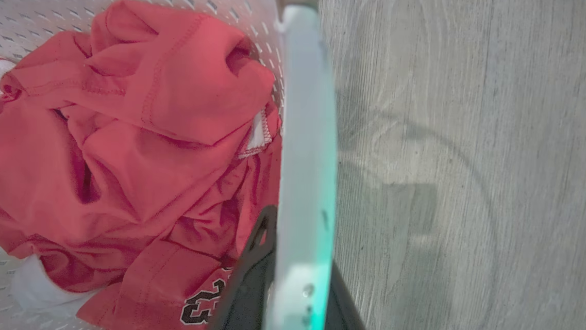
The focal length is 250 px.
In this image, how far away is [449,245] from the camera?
0.228 m

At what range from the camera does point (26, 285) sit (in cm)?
15.0

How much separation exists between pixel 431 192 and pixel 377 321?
0.129 m

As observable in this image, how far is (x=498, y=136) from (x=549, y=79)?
6.7 cm

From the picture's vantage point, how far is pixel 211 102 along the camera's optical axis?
121 millimetres

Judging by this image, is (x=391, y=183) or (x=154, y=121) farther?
(x=391, y=183)

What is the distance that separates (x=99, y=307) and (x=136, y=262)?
0.040 m

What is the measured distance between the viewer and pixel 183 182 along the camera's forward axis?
0.139m

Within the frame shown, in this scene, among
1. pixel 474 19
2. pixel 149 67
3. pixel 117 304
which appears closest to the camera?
pixel 149 67

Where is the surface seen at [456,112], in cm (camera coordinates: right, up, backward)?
(14.0, 4.5, -22.2)

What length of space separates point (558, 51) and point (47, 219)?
41.3 cm

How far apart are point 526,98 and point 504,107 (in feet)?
0.068

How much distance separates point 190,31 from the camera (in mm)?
115

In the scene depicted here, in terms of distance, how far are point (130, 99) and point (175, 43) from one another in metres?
0.035

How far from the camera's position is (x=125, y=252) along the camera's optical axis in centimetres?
15.7

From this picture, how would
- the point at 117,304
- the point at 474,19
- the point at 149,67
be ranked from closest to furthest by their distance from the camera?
the point at 149,67, the point at 117,304, the point at 474,19

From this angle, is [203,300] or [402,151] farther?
[402,151]

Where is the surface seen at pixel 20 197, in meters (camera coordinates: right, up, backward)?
(-0.176, -0.021, -0.149)

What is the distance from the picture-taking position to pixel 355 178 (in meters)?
0.229

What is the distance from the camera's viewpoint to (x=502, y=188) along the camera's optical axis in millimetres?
224

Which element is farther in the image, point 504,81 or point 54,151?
point 504,81

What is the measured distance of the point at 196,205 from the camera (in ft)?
0.499

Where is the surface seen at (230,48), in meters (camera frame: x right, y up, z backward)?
(-0.031, 0.057, -0.123)
